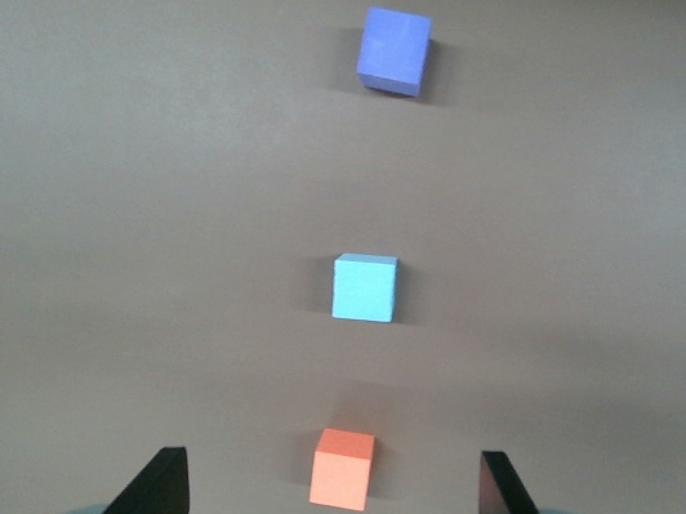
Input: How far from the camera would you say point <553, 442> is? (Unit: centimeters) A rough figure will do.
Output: 56 cm
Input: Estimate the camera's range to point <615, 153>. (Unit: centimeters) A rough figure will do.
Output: 51 cm
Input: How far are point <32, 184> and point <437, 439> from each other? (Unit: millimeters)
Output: 562 mm
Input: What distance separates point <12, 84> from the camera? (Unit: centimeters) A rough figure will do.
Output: 59 cm
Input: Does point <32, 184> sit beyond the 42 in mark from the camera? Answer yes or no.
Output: no
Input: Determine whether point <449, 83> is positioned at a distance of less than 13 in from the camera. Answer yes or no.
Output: no
